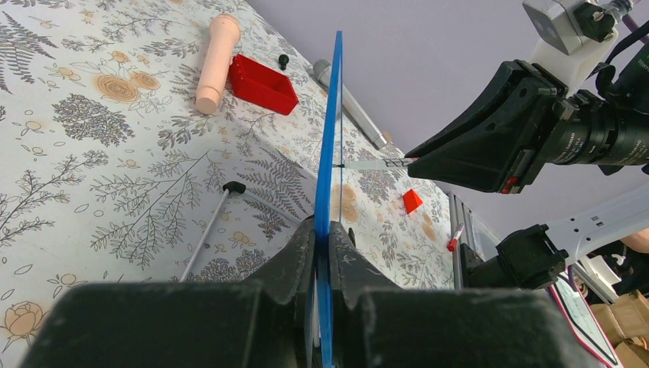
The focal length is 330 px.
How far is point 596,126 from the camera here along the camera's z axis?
0.860ft

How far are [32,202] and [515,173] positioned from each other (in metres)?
0.372

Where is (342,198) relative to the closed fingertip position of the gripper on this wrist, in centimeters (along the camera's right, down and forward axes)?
(2.6, -0.2, 34.2)

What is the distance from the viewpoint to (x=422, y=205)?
2.219ft

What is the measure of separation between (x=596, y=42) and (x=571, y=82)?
0.028 meters

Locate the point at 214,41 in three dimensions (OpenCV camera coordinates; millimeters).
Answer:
(-160, -209, 470)

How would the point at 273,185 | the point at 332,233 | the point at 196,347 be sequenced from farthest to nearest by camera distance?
the point at 273,185 > the point at 332,233 > the point at 196,347

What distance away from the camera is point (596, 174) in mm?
753

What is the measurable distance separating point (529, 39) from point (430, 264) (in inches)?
19.85

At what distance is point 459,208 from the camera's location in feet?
2.664

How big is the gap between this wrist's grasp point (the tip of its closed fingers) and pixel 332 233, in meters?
0.027

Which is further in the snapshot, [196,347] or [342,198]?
[342,198]

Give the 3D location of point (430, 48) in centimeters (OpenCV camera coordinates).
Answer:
(22.8, -30.4, 71.6)

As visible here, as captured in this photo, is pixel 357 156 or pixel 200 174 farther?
pixel 357 156

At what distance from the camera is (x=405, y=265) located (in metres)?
0.491

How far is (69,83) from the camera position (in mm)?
304

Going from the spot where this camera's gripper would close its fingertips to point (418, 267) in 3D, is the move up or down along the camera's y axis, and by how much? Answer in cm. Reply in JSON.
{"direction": "down", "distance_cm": 10.6}

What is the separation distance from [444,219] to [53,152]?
65.9cm

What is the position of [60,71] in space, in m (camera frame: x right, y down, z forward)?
(-0.250, -0.109, 0.307)

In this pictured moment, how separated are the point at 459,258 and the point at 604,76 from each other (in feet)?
1.367

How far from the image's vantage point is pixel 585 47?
226 millimetres

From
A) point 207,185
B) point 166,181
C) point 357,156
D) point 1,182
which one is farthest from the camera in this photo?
point 357,156

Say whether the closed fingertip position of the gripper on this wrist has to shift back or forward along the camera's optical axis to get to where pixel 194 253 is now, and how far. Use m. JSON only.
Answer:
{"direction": "forward", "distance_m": 0.130}

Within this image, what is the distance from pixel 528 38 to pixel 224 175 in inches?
26.28

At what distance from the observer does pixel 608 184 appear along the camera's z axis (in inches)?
29.76

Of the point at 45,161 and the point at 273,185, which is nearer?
the point at 45,161

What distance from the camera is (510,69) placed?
10.43 inches
